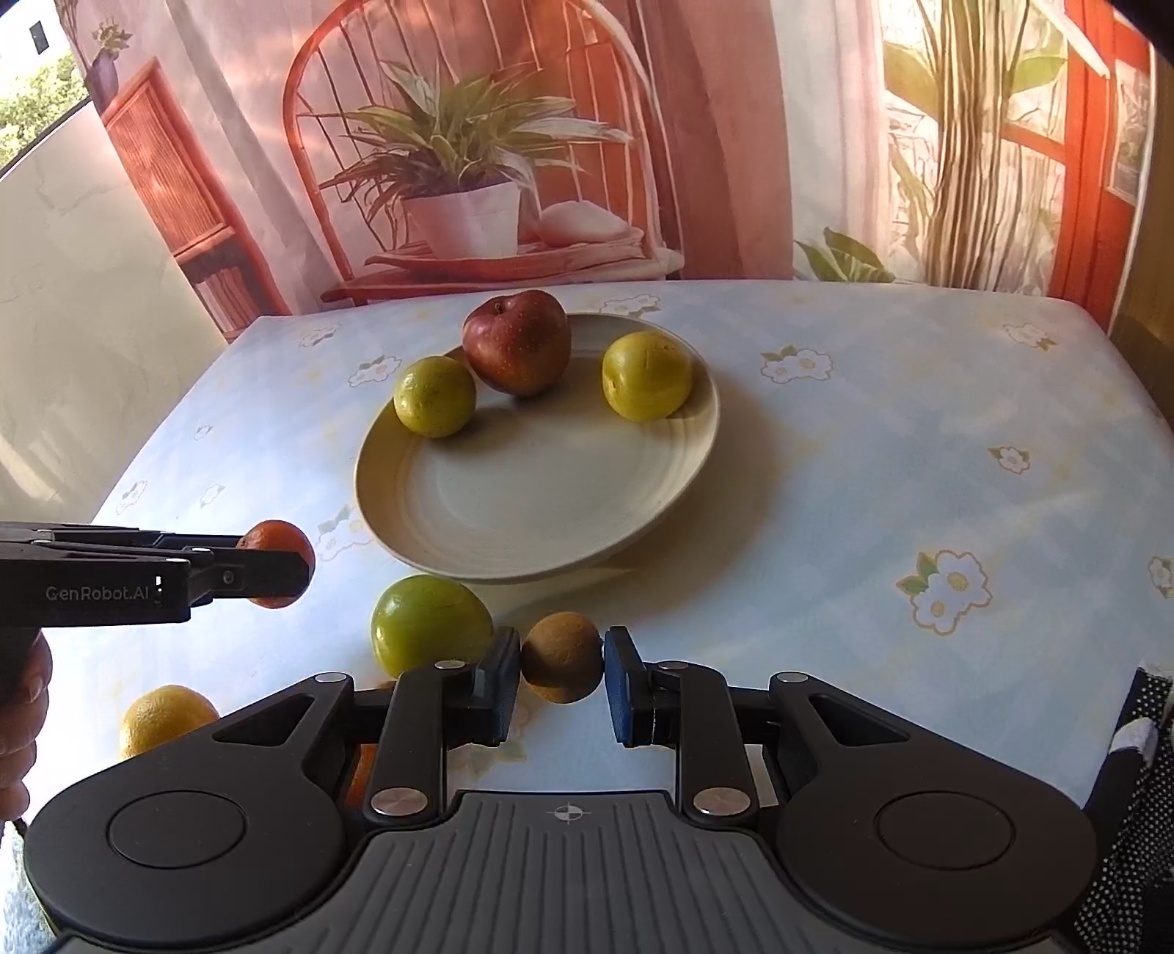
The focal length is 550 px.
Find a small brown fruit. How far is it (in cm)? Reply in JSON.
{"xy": [560, 657], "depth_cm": 13.6}
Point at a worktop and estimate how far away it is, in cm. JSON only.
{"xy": [880, 454], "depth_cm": 24.4}
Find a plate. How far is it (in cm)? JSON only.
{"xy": [515, 507], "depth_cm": 27.4}
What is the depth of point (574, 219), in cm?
48.4
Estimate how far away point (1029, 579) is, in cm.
17.8
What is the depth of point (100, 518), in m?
0.409
